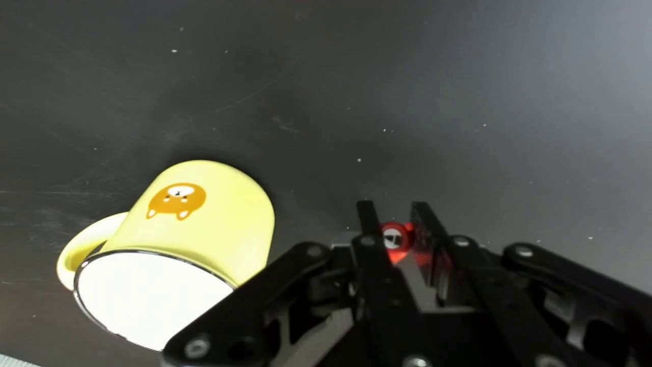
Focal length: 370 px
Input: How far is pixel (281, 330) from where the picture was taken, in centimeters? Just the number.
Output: 10.2
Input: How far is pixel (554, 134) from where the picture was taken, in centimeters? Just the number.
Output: 21.4
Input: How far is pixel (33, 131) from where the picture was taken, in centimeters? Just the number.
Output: 24.1
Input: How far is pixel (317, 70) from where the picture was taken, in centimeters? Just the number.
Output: 20.2
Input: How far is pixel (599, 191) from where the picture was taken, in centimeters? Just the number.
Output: 23.7
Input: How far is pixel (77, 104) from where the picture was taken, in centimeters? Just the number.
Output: 22.6
